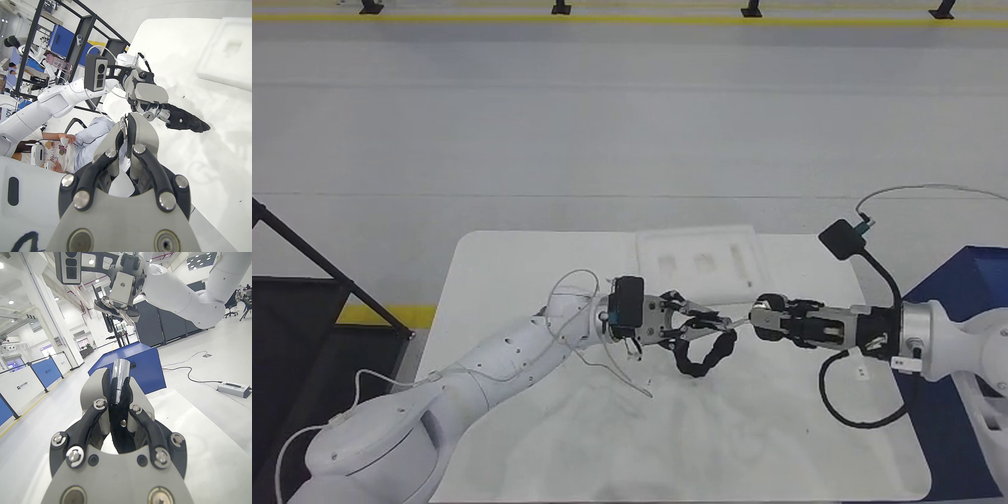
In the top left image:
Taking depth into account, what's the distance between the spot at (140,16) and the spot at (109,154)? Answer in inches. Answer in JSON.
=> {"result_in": 80.8}
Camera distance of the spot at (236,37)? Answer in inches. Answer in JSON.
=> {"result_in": 11.9}
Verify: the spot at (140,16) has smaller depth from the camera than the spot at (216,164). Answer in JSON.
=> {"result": false}
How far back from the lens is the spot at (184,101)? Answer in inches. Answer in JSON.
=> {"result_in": 16.9}
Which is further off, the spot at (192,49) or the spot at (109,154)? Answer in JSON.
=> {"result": "spot at (192,49)"}
